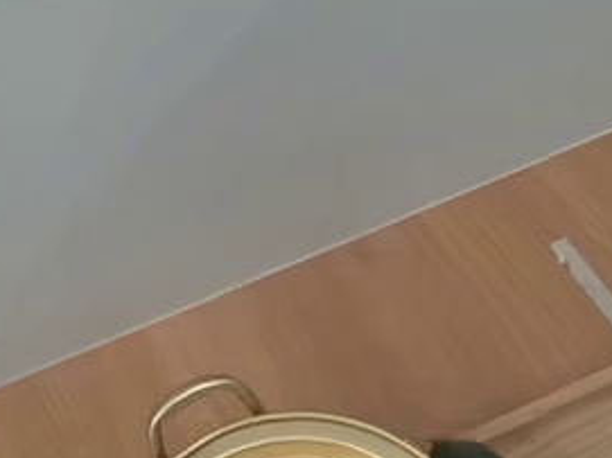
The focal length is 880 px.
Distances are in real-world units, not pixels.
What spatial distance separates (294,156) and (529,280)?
0.165 m

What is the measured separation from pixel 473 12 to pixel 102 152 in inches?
7.52

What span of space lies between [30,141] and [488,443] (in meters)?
0.265

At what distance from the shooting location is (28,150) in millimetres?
374

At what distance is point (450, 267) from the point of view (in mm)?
532

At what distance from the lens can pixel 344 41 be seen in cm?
41.1

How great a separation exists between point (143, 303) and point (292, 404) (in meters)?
0.103

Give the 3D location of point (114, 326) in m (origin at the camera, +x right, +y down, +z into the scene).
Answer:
(-0.112, 0.057, 0.505)

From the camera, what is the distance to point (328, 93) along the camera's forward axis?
433mm

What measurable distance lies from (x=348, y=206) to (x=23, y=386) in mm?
217

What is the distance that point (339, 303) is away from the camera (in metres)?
0.522

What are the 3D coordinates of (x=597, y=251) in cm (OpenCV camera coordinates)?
(17.4, 1.4, 53.2)

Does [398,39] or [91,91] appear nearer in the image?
[91,91]

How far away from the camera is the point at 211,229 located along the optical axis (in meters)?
0.475

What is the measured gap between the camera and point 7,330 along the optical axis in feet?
1.522

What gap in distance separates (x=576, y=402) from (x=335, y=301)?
14.8 centimetres

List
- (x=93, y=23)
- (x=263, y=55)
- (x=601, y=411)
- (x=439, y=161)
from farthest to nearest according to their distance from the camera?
(x=439, y=161) > (x=601, y=411) > (x=263, y=55) > (x=93, y=23)

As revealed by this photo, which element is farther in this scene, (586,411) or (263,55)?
(586,411)

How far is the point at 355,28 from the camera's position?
0.406 metres

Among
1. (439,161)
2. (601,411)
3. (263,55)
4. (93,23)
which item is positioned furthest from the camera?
(439,161)

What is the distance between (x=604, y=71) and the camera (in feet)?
1.730

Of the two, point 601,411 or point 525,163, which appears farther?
point 525,163

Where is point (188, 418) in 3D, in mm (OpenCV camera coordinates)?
(-65, 105, 482)
